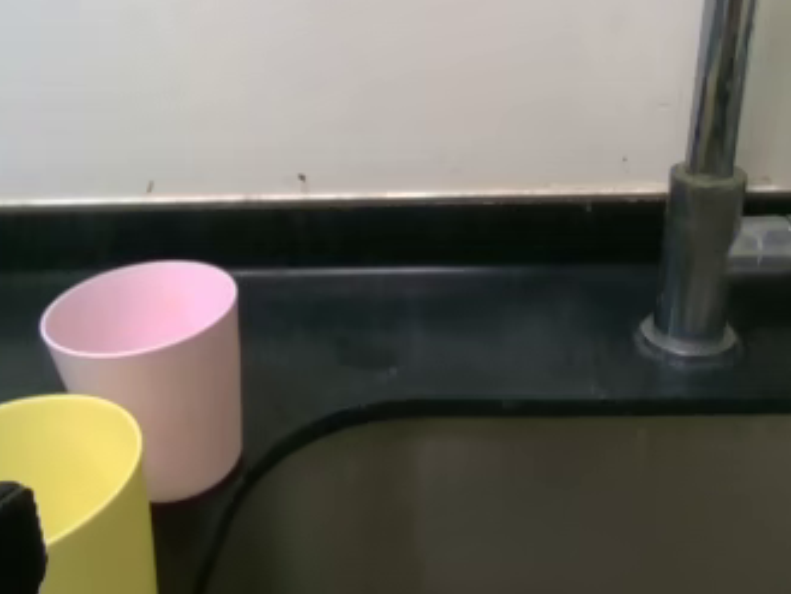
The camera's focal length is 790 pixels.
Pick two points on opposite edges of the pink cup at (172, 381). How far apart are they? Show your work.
Actual size: about 6.4 cm
Edge pixels: (65, 386), (238, 378)
Apparent size = sqrt((238 - 65)^2 + (386 - 378)^2) = 173 px
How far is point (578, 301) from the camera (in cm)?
45.3
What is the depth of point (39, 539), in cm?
10.1
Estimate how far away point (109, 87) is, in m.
0.472
